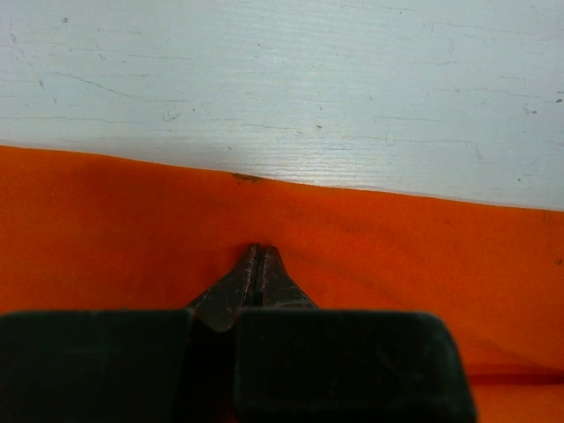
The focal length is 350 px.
The z-distance from the camera to pixel column 230, row 24 is 0.15 meters.
Measured from the camera, pixel column 270, row 211 is 0.15 meters away.
The depth at pixel column 374, row 88 is 0.16 meters.
The straight-line distance between pixel column 270, row 211 and pixel column 457, row 181 is 0.09 meters.
In camera coordinates, pixel column 307, row 234 has a depth of 0.15 meters.
As for pixel column 164, row 129 and pixel column 457, row 181, the farther away is pixel column 457, row 181.
